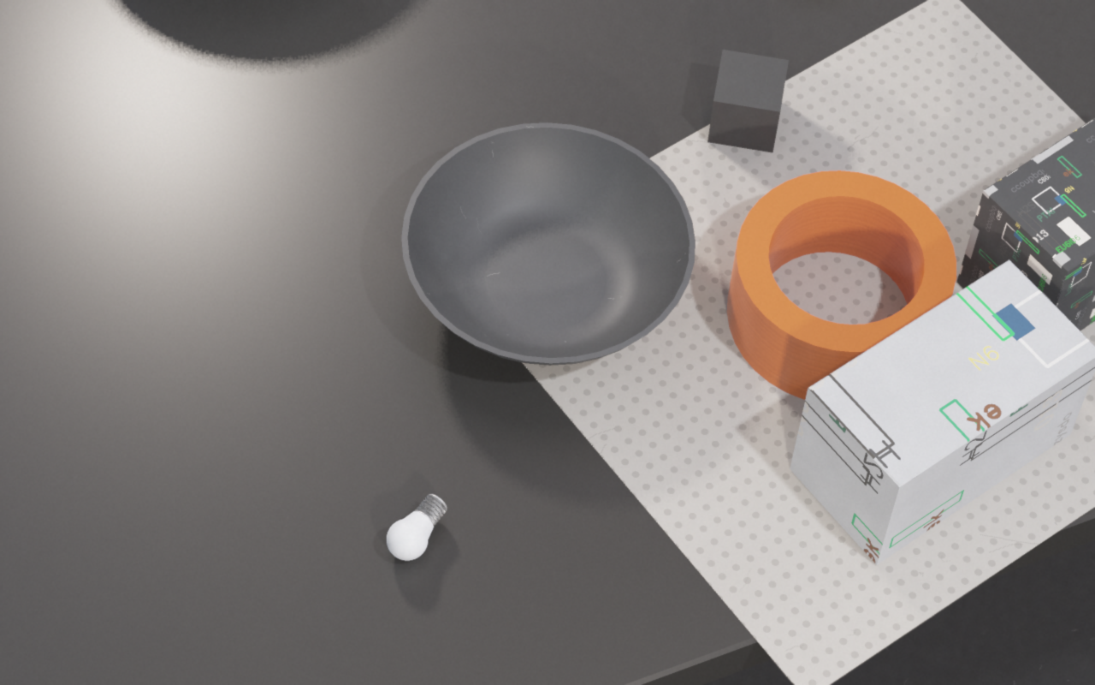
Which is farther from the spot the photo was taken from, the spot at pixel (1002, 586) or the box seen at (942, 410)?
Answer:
the spot at pixel (1002, 586)
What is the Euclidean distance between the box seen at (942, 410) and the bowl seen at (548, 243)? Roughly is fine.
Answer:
0.2 m
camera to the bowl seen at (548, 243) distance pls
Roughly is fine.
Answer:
1.4 m
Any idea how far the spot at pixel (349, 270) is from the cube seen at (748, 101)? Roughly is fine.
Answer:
0.2 m
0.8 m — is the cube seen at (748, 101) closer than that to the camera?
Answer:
no
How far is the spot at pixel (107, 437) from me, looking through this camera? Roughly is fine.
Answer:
1.3 m
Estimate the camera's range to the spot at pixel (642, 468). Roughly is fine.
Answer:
1.3 m
